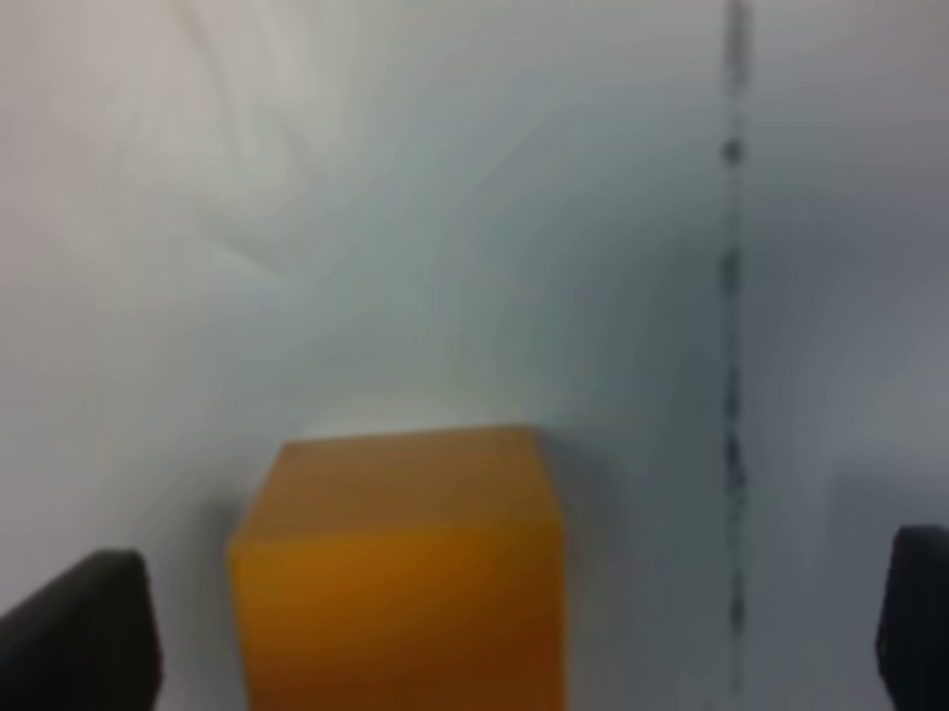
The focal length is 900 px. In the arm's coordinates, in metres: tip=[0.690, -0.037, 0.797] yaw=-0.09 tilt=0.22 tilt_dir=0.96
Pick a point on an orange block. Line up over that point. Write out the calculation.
Orange block: pixel (402, 579)
Spot straight below the gripper: (491, 567)
Offset right in the picture ~ -0.012 m
Offset up in the picture ~ -0.002 m
Picture right, in the arm's axes = (cos(yaw), sin(yaw)) = (cos(-0.09), sin(-0.09)) = (0.996, -0.090)
Picture up, in the arm's axes = (-sin(yaw), cos(yaw)) = (0.090, 0.996)
Move = offset right * picture right + offset up * picture up = -0.012 * (0.996, -0.090) + (-0.002) * (0.090, 0.996) = (-0.012, -0.001) m
Target = tip + move = (0.690, -0.037) + (-0.012, -0.001) = (0.678, -0.038) m
Length of the move = sqrt((-0.012)**2 + (-0.001)**2) = 0.012 m
Already lined up (within 0.02 m)? 0.012 < 0.02, so yes
